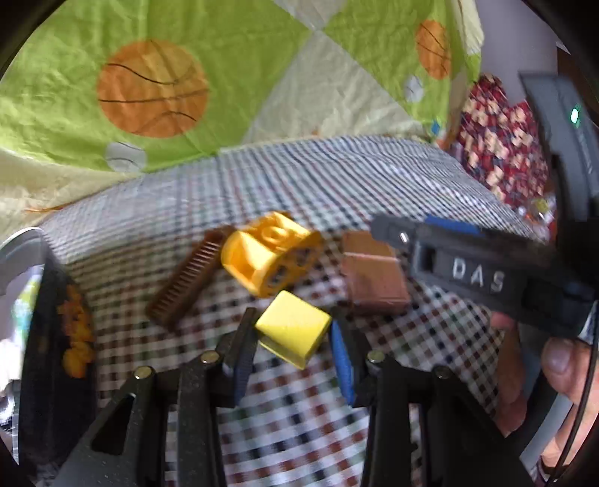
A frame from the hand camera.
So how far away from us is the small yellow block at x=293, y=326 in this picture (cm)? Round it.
approx. 10 cm
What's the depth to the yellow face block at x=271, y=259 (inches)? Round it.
approx. 5 in
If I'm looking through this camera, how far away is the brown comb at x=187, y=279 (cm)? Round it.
approx. 15 cm
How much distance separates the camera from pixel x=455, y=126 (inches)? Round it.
approx. 19 in
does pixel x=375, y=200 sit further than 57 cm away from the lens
no
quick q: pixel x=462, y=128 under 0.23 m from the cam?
no
